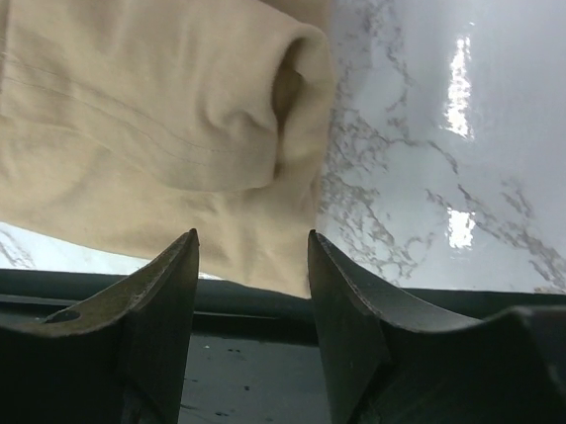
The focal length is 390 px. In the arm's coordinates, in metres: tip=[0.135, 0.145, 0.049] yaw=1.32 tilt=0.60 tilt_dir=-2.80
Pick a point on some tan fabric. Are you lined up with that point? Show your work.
Tan fabric: pixel (139, 93)
Spot straight below the gripper: (276, 211)
Gap right in the image: about -0.052 m
Gap up in the image: about 0.053 m
Image right, in the arm's axes = (cos(yaw), sin(yaw)) = (cos(1.32), sin(1.32)) = (0.248, 0.969)
Image up, in the arm's axes = (-sin(yaw), cos(yaw)) = (-0.969, 0.248)
Move = gap right * image right + gap up * image up = -0.052 * (0.248, 0.969) + 0.053 * (-0.969, 0.248) = (-0.064, -0.037) m
Target = tip + move = (0.135, 0.145) + (-0.064, -0.037) = (0.071, 0.108) m
Distance to move = sqrt((-0.064)^2 + (-0.037)^2) = 0.074 m
Lined up (within 0.02 m)? 0.074 >= 0.02, so no
